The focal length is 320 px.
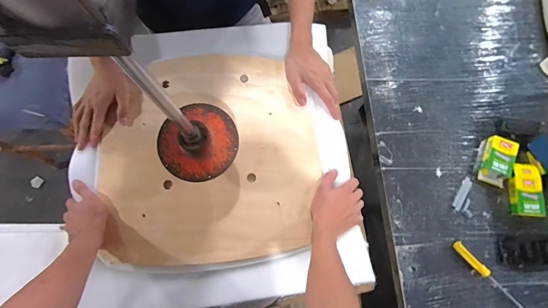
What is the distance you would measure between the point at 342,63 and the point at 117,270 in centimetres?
160.8

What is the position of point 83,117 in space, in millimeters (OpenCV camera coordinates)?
(-409, -79, 681)

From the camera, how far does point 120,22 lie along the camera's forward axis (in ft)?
0.666

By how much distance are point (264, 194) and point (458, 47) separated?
900 mm

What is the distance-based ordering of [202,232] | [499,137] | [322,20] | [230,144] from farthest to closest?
[322,20]
[499,137]
[202,232]
[230,144]

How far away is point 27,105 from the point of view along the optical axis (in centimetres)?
112.9

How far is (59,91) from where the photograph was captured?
3.644 feet

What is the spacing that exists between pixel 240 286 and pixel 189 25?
0.612m

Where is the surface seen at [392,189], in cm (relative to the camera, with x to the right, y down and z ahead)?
(36.4, 10.8, 97.8)

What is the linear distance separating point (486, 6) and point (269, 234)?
1.127m

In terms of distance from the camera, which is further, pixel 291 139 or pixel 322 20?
pixel 322 20

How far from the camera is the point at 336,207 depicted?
0.627 meters

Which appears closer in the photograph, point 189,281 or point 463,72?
point 189,281

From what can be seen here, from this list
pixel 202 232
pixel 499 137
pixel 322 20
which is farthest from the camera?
pixel 322 20

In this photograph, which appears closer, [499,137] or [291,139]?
[291,139]

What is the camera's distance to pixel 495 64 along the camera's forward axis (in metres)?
1.075

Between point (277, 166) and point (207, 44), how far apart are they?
1.074 ft

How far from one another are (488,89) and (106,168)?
1154 millimetres

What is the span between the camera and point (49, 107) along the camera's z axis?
44.65 inches

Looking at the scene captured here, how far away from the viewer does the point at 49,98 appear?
44.12 inches

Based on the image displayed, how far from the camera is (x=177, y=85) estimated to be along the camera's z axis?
2.267ft

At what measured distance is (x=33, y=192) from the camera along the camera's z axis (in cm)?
177.5

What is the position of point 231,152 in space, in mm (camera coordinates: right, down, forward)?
(-78, -4, 577)
